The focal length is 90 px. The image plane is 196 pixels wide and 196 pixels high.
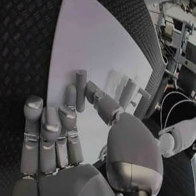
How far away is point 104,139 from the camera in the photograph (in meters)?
0.294

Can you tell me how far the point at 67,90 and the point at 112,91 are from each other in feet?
0.353

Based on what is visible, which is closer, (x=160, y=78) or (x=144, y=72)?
(x=144, y=72)

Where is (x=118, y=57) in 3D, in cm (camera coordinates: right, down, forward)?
(4.1, -6.4, 16.6)

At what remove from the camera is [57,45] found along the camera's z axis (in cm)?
8.8

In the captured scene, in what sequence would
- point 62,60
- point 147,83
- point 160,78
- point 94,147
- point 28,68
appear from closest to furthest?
point 28,68
point 62,60
point 94,147
point 147,83
point 160,78

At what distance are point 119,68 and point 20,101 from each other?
0.592ft

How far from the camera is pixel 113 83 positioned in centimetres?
19.0

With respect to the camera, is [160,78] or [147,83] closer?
[147,83]

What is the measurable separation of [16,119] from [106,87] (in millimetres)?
160

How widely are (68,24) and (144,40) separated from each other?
0.210 meters

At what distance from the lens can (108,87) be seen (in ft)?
0.595

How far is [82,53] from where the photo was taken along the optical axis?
114mm

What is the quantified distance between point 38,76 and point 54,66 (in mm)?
21

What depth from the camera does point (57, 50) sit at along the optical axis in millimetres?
90

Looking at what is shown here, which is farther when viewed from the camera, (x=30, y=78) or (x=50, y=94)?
(x=50, y=94)

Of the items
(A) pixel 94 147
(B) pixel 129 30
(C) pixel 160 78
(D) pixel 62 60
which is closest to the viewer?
(D) pixel 62 60

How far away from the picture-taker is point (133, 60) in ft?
0.675

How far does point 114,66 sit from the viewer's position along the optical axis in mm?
169

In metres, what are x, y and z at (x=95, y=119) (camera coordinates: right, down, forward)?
(-0.006, 0.040, 0.198)

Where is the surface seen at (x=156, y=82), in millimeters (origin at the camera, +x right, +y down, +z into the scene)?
(381, -93, 513)

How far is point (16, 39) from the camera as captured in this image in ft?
0.185
